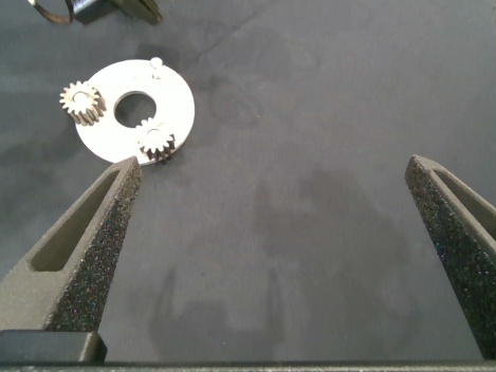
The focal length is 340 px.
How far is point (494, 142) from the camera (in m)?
0.44
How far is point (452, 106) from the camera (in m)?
0.45
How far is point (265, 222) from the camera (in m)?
0.38
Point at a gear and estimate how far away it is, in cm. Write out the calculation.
Location: (83, 101)
Endpoints: (69, 87), (98, 120)
Size in pixels = √((98 − 69)² + (120 − 87)²) = 44 px
Physical size ≈ 4.8 cm
Depth = focal length × physical size ÷ size in pixels = 340 × 4.8 ÷ 44 = 37.1 cm
